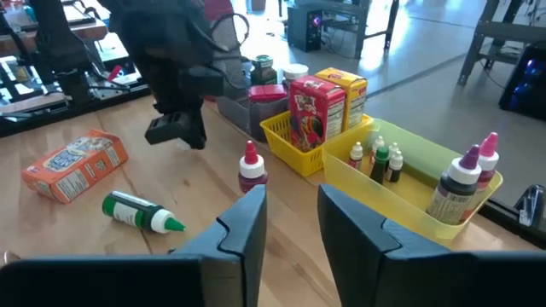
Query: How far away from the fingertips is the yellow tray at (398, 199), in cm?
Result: Roughly 22.7 cm.
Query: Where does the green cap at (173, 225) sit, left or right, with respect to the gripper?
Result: Left.
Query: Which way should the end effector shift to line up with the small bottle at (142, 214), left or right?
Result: Left.
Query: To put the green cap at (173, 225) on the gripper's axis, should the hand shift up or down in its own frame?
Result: Down.
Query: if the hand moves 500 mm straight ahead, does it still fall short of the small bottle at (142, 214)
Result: Nope.
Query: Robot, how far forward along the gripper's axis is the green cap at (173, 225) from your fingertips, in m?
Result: Roughly 0.186 m.
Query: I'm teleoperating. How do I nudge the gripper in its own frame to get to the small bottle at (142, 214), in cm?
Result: 16.7 cm to the left, then 13.4 cm down, then 19.2 cm forward.
